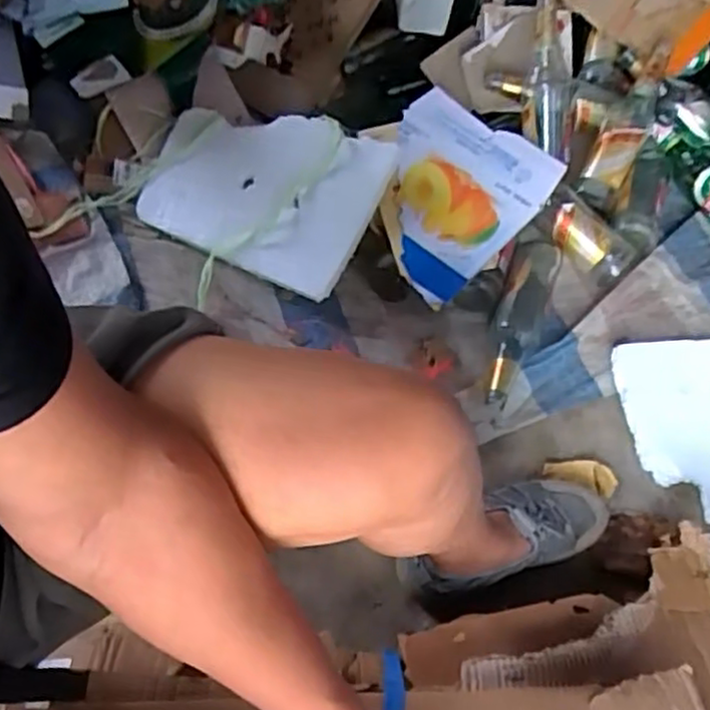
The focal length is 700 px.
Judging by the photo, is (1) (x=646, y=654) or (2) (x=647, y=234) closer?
(1) (x=646, y=654)

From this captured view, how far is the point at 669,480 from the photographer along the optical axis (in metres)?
0.95

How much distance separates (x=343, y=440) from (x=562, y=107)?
102.4 centimetres

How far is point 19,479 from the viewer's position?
28.2 cm

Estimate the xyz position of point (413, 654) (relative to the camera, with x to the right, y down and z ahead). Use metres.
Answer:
(0.063, 0.319, 0.717)

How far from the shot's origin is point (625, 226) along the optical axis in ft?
3.65

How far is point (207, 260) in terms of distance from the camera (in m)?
1.12

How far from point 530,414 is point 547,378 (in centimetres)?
6.4

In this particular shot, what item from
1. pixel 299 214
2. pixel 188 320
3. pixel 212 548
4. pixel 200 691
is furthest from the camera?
pixel 299 214

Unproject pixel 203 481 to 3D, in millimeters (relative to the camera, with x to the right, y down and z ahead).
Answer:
(-83, 69, 370)

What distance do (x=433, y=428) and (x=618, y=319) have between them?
76.4cm

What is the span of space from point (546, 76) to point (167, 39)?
2.113 ft

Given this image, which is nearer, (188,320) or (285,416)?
(285,416)

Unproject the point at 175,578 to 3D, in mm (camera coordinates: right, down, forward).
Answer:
(-96, 119, 358)

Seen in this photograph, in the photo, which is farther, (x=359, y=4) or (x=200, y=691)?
(x=359, y=4)

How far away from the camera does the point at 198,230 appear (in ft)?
3.72

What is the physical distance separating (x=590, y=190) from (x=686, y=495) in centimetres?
49.6

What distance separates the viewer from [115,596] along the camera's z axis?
1.178 ft

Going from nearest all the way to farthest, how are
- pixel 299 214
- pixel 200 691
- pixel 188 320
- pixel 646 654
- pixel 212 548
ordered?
1. pixel 212 548
2. pixel 188 320
3. pixel 200 691
4. pixel 646 654
5. pixel 299 214

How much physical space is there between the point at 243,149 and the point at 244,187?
6.6 centimetres

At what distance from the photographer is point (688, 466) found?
0.95 metres

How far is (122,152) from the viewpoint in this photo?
1.22 m

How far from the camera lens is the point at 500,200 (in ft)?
3.57
